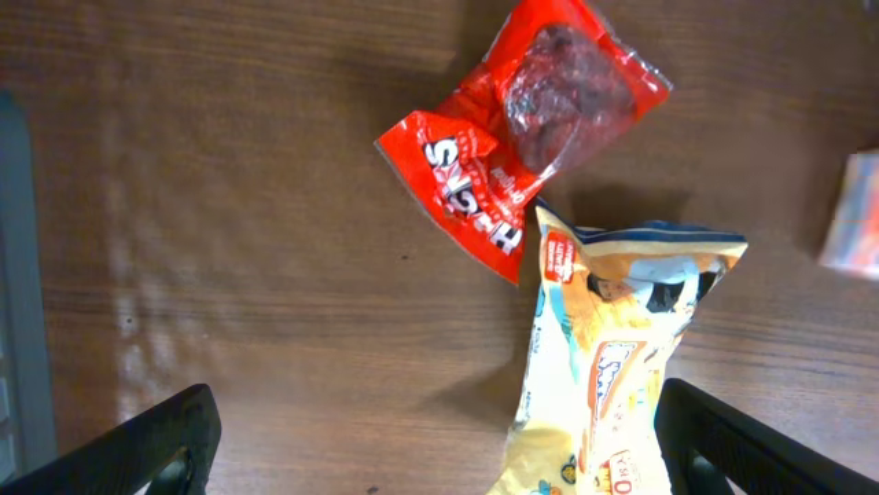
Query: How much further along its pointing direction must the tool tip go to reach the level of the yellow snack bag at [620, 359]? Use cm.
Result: 12.6 cm
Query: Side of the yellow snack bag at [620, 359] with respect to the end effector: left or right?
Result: right
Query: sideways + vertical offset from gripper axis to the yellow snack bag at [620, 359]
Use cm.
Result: right 10.1 cm, then down 9.3 cm
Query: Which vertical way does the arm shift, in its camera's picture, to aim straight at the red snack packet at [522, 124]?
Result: up
